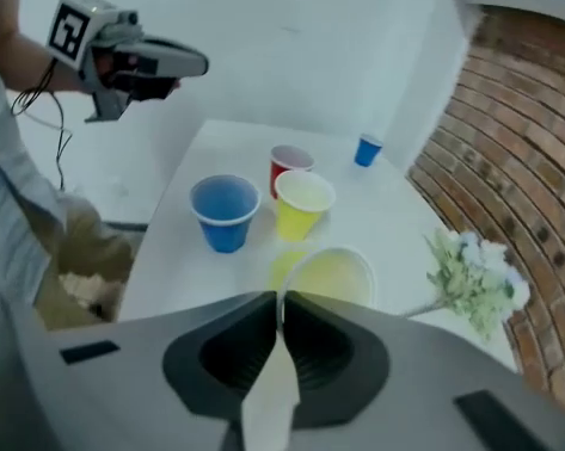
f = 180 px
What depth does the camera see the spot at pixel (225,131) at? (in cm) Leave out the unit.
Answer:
43.2
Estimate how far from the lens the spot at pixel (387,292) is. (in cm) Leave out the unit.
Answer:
22.5
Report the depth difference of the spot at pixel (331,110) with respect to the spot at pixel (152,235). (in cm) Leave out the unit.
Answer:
38.2
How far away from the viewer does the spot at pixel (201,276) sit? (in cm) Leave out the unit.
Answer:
19.1
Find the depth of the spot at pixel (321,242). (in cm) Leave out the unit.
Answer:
26.0
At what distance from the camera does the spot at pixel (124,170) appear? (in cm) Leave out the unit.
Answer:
63.9
